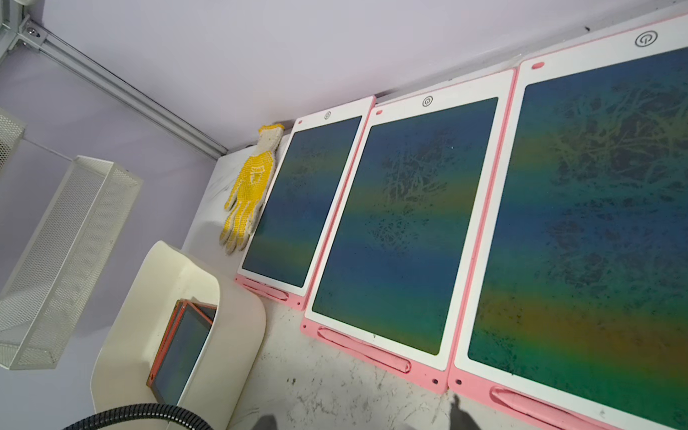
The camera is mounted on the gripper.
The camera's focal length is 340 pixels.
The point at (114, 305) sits 72.0 cm from the camera.
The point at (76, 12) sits 60.0 cm from the camera.
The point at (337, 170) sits 46.6 cm from the camera.
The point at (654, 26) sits 25.4 cm from the camera.
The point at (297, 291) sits 41.8 cm from the camera.
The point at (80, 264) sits 57.2 cm from the camera.
